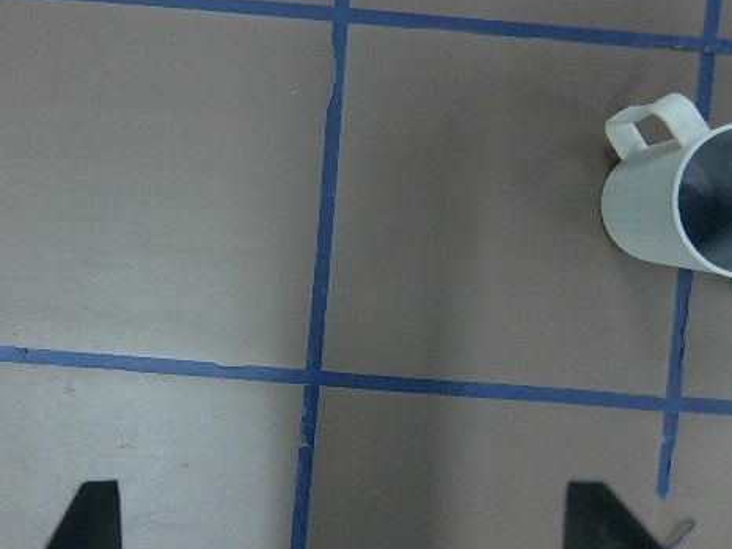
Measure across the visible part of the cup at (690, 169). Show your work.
Real size: about 9.1 cm
Edges: (690, 101), (690, 268)
Size in pixels = 268 - 101 = 167 px
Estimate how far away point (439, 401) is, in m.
0.484
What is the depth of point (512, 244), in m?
0.482
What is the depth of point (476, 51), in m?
0.478
